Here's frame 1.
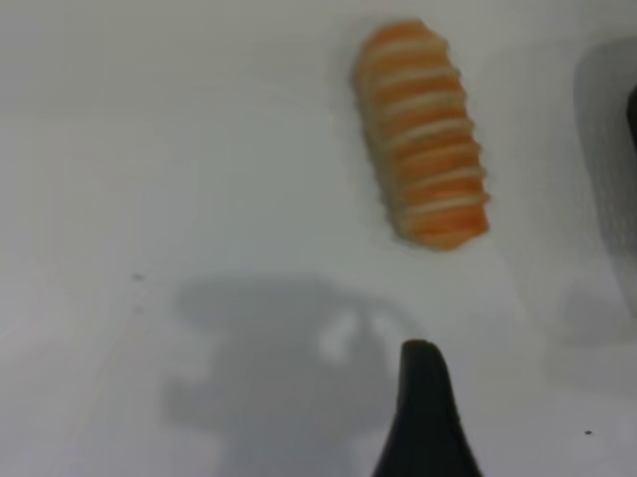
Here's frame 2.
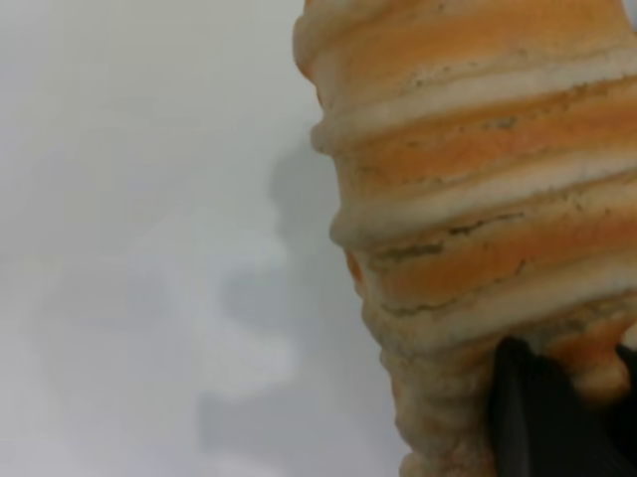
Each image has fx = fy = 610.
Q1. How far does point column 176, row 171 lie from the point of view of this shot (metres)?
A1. 0.317 m

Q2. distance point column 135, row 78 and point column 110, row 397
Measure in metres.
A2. 0.165 m

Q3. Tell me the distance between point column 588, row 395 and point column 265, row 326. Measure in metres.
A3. 0.218 m

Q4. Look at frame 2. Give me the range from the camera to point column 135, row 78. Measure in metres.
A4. 0.323 m

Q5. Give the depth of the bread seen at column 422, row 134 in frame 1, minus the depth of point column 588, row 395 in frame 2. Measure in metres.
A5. 0.260 m

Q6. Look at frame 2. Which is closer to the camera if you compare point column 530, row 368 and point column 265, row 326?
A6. point column 530, row 368

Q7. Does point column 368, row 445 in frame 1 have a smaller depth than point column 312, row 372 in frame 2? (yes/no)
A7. no

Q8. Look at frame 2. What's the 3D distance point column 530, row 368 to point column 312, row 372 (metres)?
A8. 0.205 m

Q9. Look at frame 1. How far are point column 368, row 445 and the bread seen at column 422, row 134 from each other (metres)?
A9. 0.192 m

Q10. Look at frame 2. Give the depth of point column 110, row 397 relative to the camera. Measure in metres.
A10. 0.302 m

